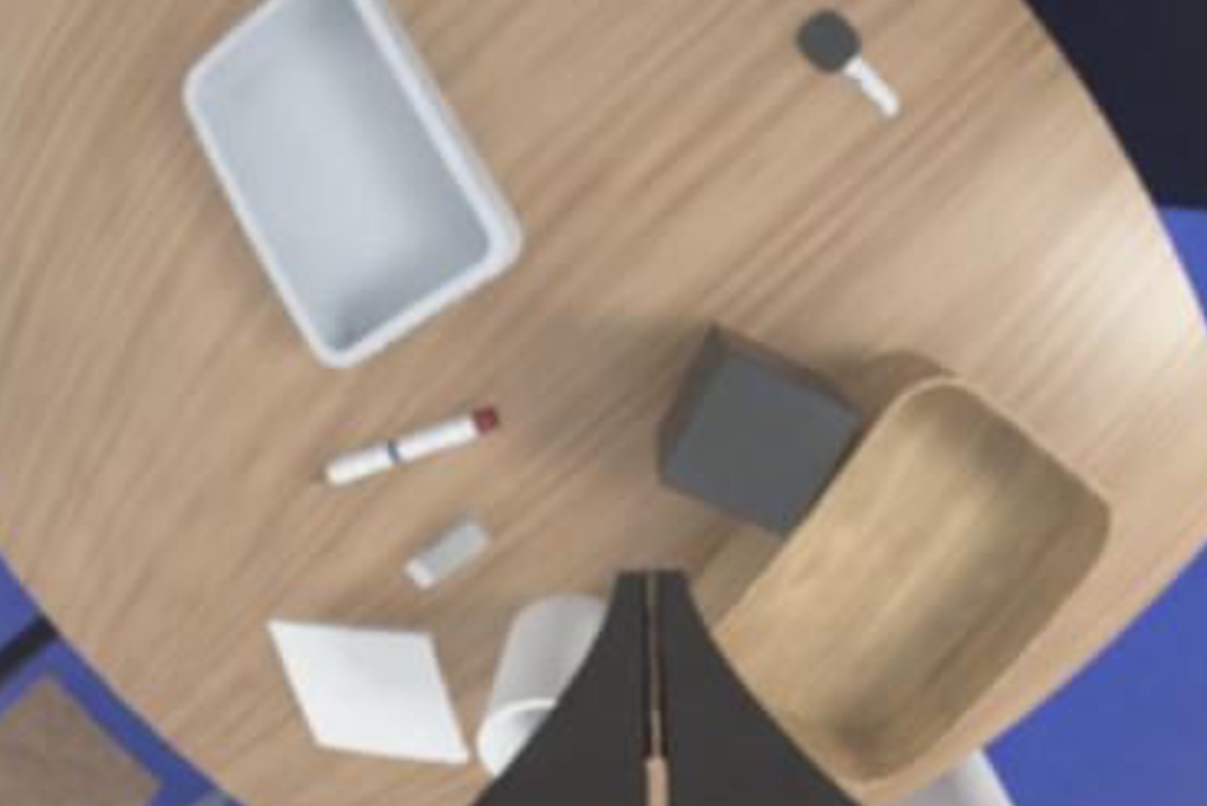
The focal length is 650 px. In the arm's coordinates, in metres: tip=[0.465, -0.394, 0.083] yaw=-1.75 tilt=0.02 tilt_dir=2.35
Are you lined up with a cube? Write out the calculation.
Cube: at (751, 432)
Where the gripper would land: (647, 393)
Offset right in the picture ≈ 0.035 m
Offset up in the picture ≈ 0.001 m
Picture right, in the arm's axes = (cos(yaw), sin(yaw)) = (cos(-1.75), sin(-1.75)) = (-0.178, -0.984)
Picture up, in the arm's axes = (-sin(yaw), cos(yaw)) = (0.984, -0.178)
Move = offset right × picture right + offset up × picture up = 0.035 × (-0.178, -0.984) + 0.001 × (0.984, -0.178) = (-0.005, -0.035) m
Target = tip + move = (0.465, -0.394) + (-0.005, -0.035) = (0.460, -0.429) m
Length of the move = √((-0.005)² + (-0.035)²) = 0.035 m
Lined up (within 0.02 m)? 0.035 ≥ 0.02, so no
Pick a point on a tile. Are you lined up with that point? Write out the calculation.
Tile: at (373, 689)
Where the gripper would land: (647, 393)
Offset right in the picture ≈ -0.158 m
Offset up in the picture ≈ -0.171 m
Picture right, in the arm's axes = (cos(yaw), sin(yaw)) = (cos(-1.75), sin(-1.75)) = (-0.178, -0.984)
Picture up, in the arm's axes = (-sin(yaw), cos(yaw)) = (0.984, -0.178)
Move = offset right × picture right + offset up × picture up = -0.158 × (-0.178, -0.984) + (-0.171) × (0.984, -0.178) = (-0.140, 0.186) m
Target = tip + move = (0.465, -0.394) + (-0.140, 0.186) = (0.325, -0.208) m
Length of the move = √((-0.140)² + 0.186²) = 0.233 m
Lined up (within 0.02 m)? 0.233 ≥ 0.02, so no
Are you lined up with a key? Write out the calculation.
Key: at (840, 54)
Where the gripper would land: (647, 393)
Offset right in the picture ≈ 0.085 m
Offset up in the picture ≈ 0.141 m
Picture right, in the arm's axes = (cos(yaw), sin(yaw)) = (cos(-1.75), sin(-1.75)) = (-0.178, -0.984)
Picture up, in the arm's axes = (-sin(yaw), cos(yaw)) = (0.984, -0.178)
Move = offset right × picture right + offset up × picture up = 0.085 × (-0.178, -0.984) + 0.141 × (0.984, -0.178) = (0.124, -0.109) m
Target = tip + move = (0.465, -0.394) + (0.124, -0.109) = (0.589, -0.503) m
Length of the move = √(0.124² + (-0.109)²) = 0.165 m
Lined up (within 0.02 m)? 0.165 ≥ 0.02, so no
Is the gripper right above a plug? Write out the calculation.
Plug: at (448, 551)
Where the gripper would land: (647, 393)
Offset right in the picture ≈ -0.095 m
Offset up in the picture ≈ -0.072 m
Picture right, in the arm's axes = (cos(yaw), sin(yaw)) = (cos(-1.75), sin(-1.75)) = (-0.178, -0.984)
Picture up, in the arm's axes = (-sin(yaw), cos(yaw)) = (0.984, -0.178)
Move = offset right × picture right + offset up × picture up = -0.095 × (-0.178, -0.984) + (-0.072) × (0.984, -0.178) = (-0.054, 0.106) m
Target = tip + move = (0.465, -0.394) + (-0.054, 0.106) = (0.411, -0.288) m
Length of the move = √((-0.054)² + 0.106²) = 0.119 m
Lined up (within 0.02 m)? 0.119 ≥ 0.02, so no
